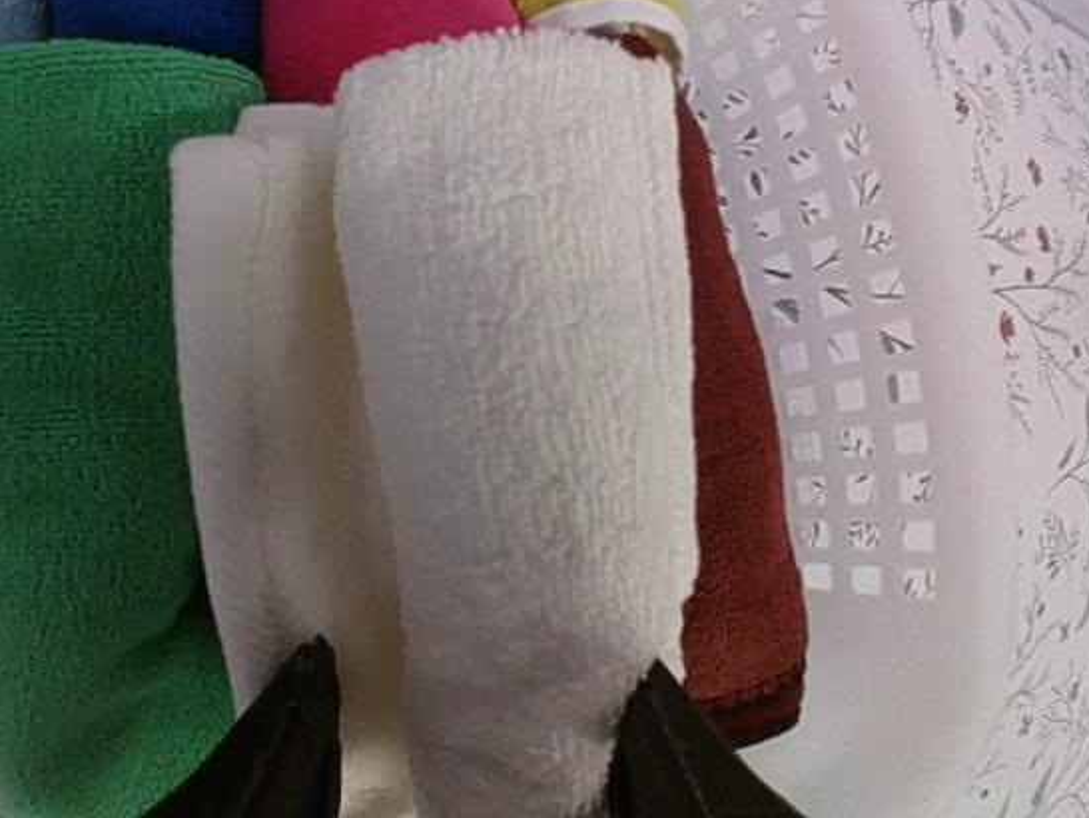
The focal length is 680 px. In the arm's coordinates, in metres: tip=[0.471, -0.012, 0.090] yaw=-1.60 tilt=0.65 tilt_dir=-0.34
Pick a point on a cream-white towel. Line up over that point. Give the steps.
Cream-white towel: at (509, 230)
Going straight down, the gripper lands at: (473, 673)
Error right in the picture ~ -0.006 m (measured parallel to the ground, though from here the point appears right of the landing spot)
Error up in the picture ~ 0.056 m
Picture right, in the arm's axes = (cos(yaw), sin(yaw)) = (cos(-1.60), sin(-1.60)) = (-0.029, -1.000)
Picture up, in the arm's axes = (-sin(yaw), cos(yaw)) = (1.000, -0.029)
Move = error right * picture right + error up * picture up = -0.006 * (-0.029, -1.000) + 0.056 * (1.000, -0.029) = (0.056, 0.004) m
New position = tip + move = (0.471, -0.012) + (0.056, 0.004) = (0.527, -0.008) m
Distance to move = sqrt(0.056**2 + 0.004**2) = 0.056 m
Lined up before moving (within 0.02 m)? 0.056 >= 0.02, so no
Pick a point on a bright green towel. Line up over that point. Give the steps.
Bright green towel: at (22, 204)
Going straight down, the gripper lands at: (473, 673)
Error right in the picture ~ -0.069 m
Error up in the picture ~ 0.067 m
Picture right, in the arm's axes = (cos(yaw), sin(yaw)) = (cos(-1.60), sin(-1.60)) = (-0.029, -1.000)
Picture up, in the arm's axes = (-sin(yaw), cos(yaw)) = (1.000, -0.029)
Move = error right * picture right + error up * picture up = -0.069 * (-0.029, -1.000) + 0.067 * (1.000, -0.029) = (0.069, 0.067) m
New position = tip + move = (0.471, -0.012) + (0.069, 0.067) = (0.540, 0.055) m
Distance to move = sqrt(0.069**2 + 0.067**2) = 0.096 m
Lined up before moving (within 0.02 m)? 0.096 >= 0.02, so no
